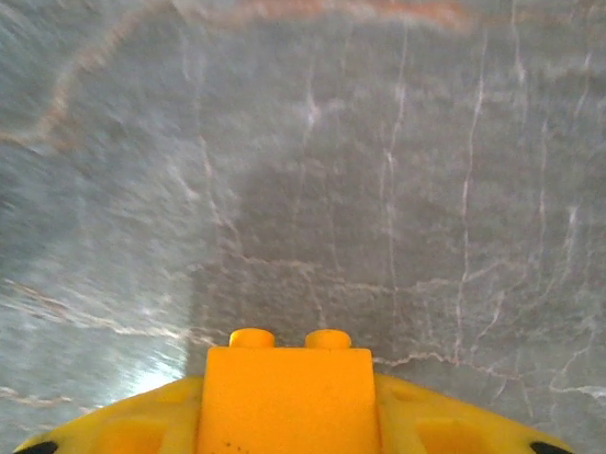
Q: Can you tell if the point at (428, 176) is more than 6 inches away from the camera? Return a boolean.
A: false
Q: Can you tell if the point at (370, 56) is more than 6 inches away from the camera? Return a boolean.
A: false
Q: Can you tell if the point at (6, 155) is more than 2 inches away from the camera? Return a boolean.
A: true
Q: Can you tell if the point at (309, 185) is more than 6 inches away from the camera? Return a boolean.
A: false
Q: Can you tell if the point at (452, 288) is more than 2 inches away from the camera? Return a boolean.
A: true
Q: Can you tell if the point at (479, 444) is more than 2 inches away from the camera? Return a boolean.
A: true
